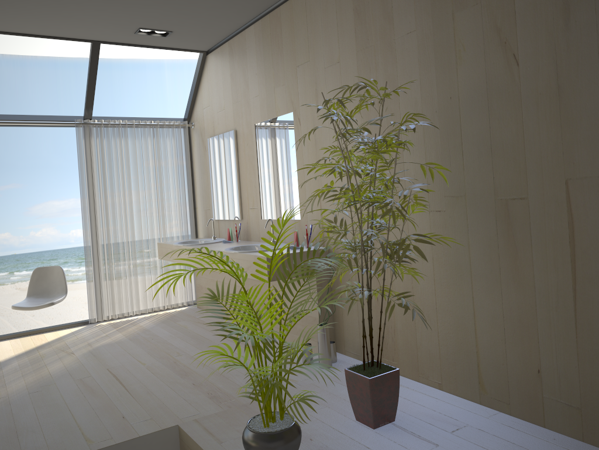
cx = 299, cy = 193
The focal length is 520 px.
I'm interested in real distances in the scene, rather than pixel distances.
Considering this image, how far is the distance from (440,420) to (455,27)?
203 centimetres

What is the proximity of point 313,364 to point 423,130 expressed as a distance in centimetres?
148

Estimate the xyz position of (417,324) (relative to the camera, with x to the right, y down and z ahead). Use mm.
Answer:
(713, 787, 3117)

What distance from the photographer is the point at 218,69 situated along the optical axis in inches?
207

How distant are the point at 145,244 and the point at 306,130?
2.56m

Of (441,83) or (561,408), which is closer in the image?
(561,408)

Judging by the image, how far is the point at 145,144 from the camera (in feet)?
18.5

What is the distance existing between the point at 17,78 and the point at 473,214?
579 inches

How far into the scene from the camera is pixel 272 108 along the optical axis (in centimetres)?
440

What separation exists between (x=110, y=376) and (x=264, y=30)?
9.79 feet

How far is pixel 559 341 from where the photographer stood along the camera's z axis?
2367 mm

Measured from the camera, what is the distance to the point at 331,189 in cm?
258

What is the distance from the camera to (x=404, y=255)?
7.75 ft

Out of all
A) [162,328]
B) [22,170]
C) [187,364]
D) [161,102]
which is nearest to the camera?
[187,364]

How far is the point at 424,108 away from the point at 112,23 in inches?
114

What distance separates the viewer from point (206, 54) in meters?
5.48

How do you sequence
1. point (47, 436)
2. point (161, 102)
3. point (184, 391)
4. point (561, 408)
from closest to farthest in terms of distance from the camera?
point (561, 408) < point (47, 436) < point (184, 391) < point (161, 102)

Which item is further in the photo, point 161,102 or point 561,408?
point 161,102

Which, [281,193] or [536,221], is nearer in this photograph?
[536,221]

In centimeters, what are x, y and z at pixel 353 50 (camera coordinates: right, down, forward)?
(36, -96, 347)

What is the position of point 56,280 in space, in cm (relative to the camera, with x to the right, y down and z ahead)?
(-229, 81, 488)

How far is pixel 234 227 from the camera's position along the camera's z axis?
518 centimetres

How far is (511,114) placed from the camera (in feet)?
8.22
